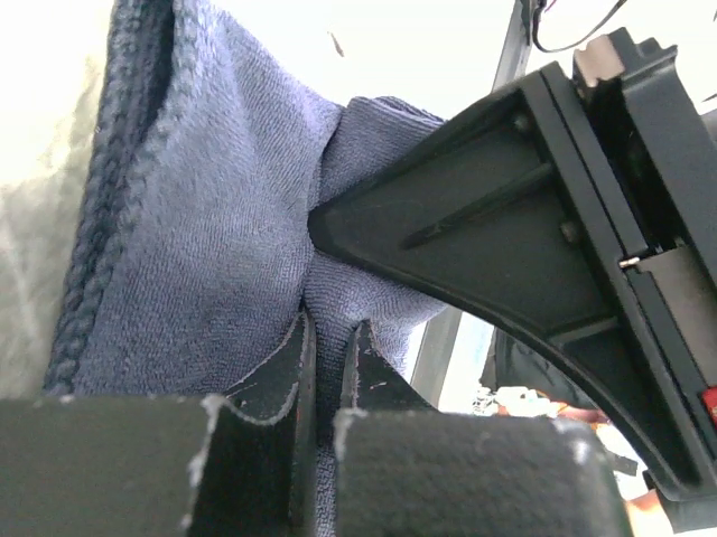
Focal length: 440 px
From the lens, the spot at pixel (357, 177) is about 140 mm away.
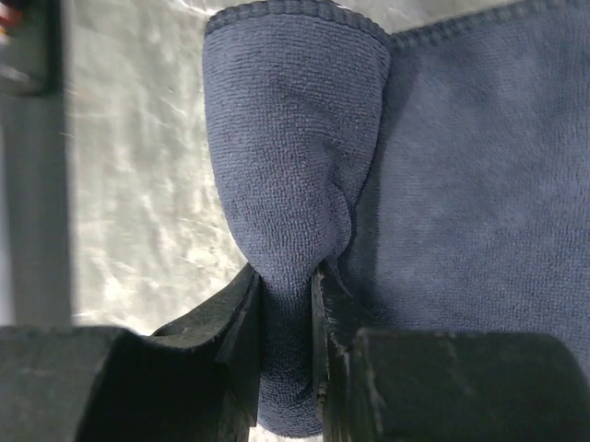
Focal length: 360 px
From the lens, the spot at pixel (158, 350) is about 33 mm away.
